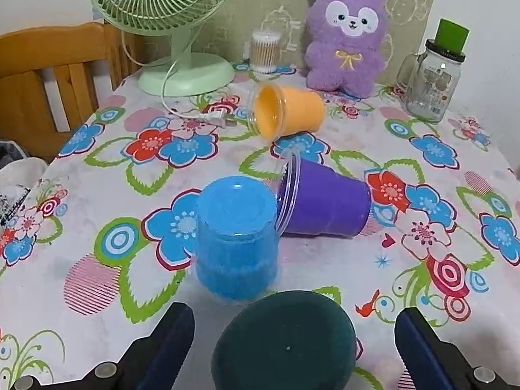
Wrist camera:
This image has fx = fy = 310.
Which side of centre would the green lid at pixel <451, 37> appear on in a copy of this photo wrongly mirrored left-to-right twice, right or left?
right
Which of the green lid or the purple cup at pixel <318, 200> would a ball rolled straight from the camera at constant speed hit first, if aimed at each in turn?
the purple cup
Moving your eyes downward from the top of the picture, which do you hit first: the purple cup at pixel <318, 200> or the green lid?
the green lid
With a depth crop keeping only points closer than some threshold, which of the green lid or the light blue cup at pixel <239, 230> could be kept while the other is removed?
the light blue cup
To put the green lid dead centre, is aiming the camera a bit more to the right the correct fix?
yes
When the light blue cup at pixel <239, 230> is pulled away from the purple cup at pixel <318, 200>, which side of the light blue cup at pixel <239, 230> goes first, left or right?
left
